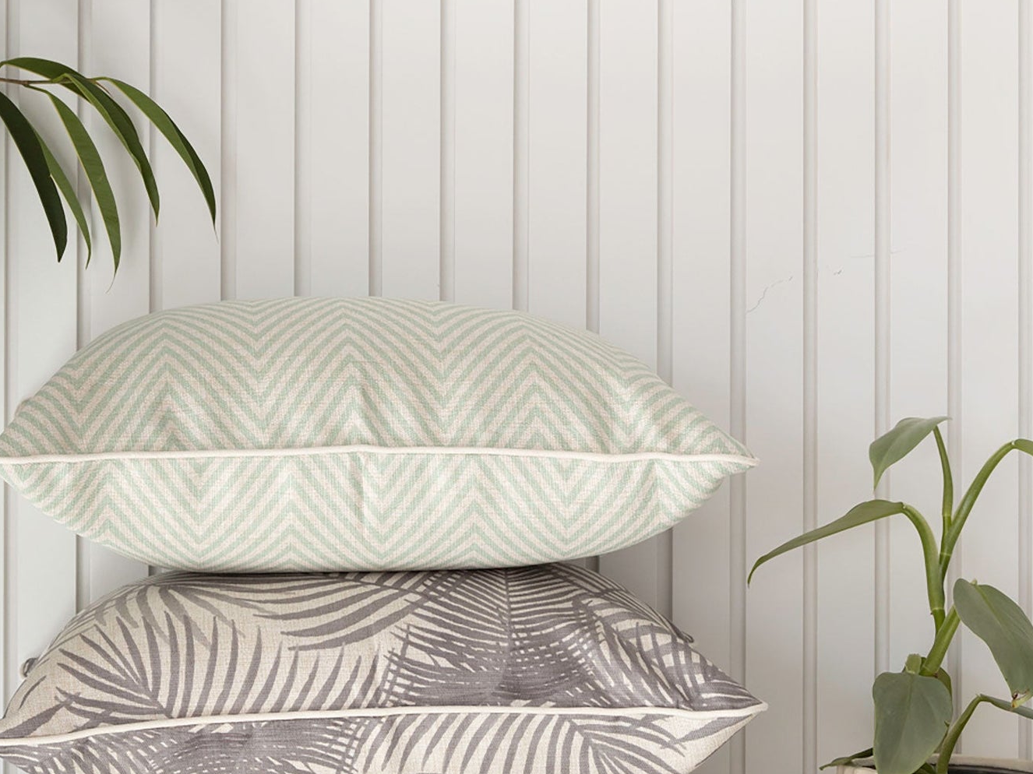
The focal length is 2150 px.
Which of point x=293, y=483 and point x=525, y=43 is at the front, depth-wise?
point x=293, y=483
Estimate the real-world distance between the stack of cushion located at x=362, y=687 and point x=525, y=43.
476 millimetres
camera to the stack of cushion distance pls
1165 millimetres
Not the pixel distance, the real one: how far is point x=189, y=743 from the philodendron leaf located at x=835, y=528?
393 millimetres
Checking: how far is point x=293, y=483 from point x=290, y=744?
142 millimetres
